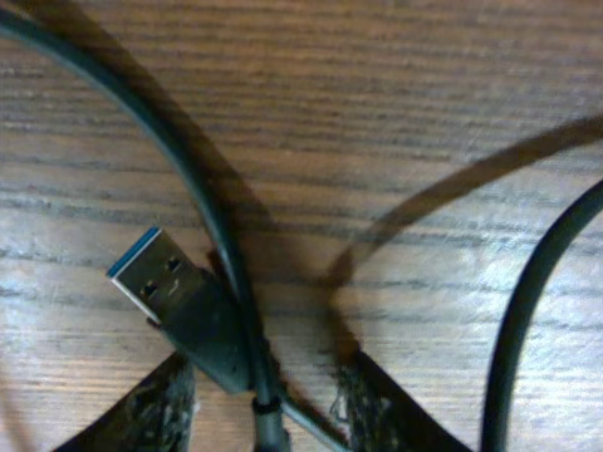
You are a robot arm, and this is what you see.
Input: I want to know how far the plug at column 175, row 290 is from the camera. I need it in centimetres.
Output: 7.9 cm
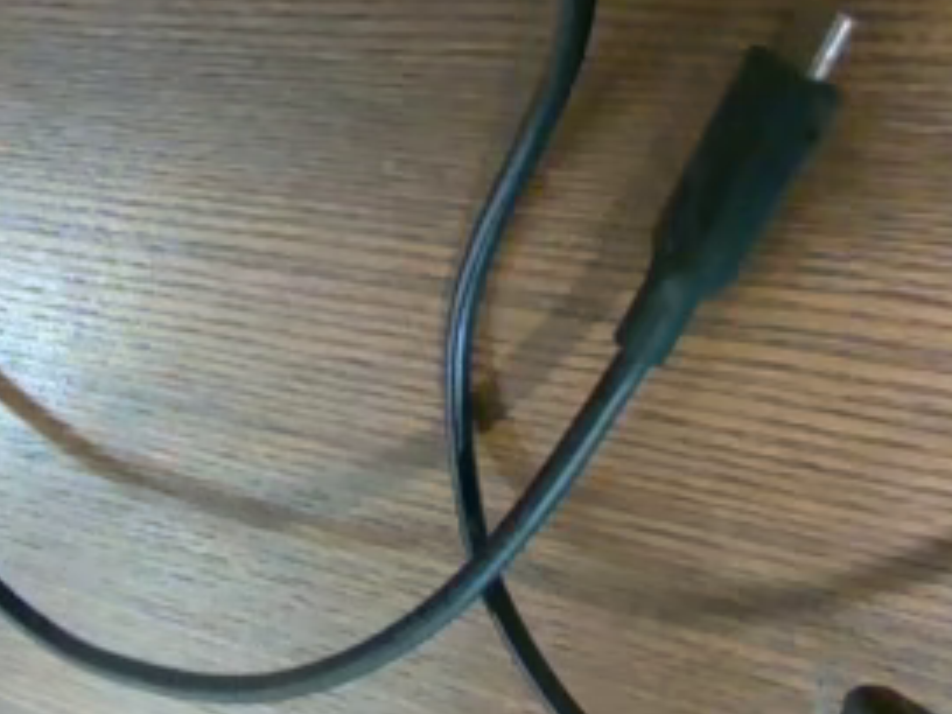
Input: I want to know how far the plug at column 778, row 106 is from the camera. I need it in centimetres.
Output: 11.6 cm
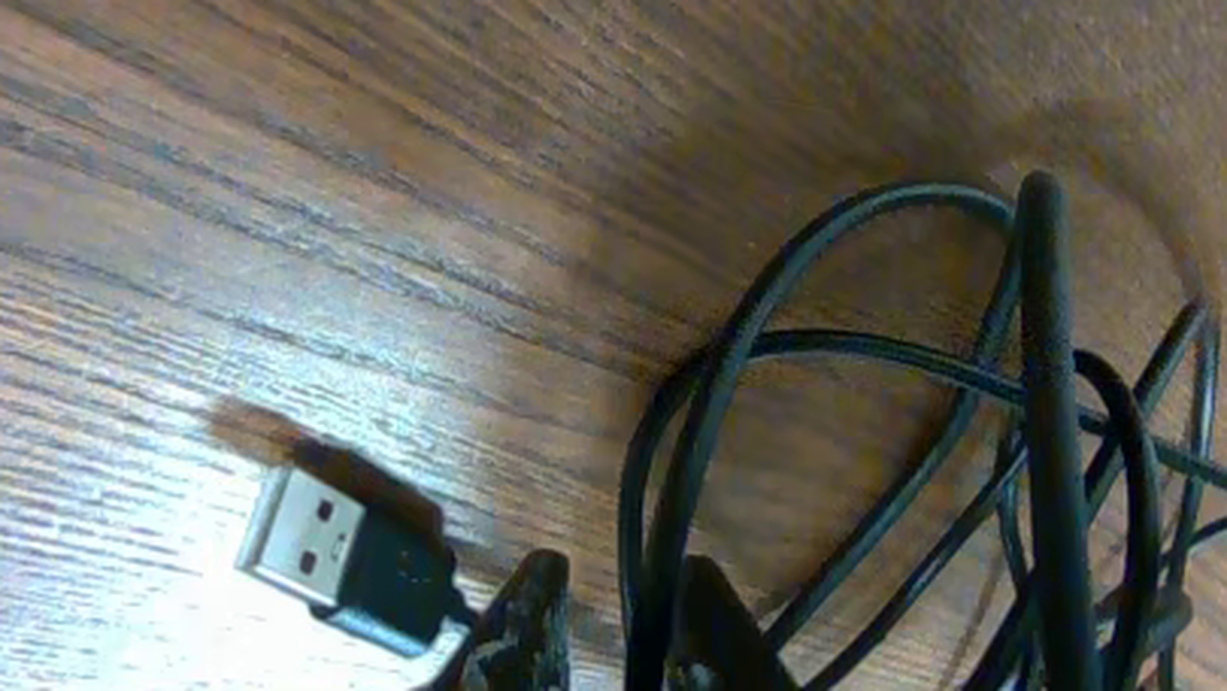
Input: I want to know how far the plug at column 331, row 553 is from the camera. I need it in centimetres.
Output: 11.6 cm
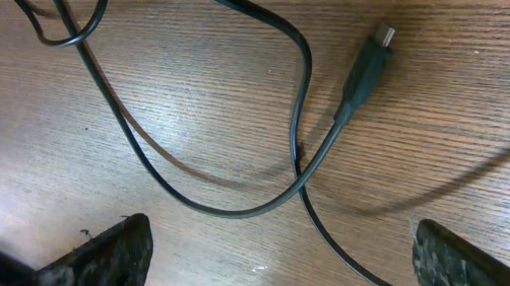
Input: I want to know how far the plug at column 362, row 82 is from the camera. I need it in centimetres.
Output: 12.3 cm
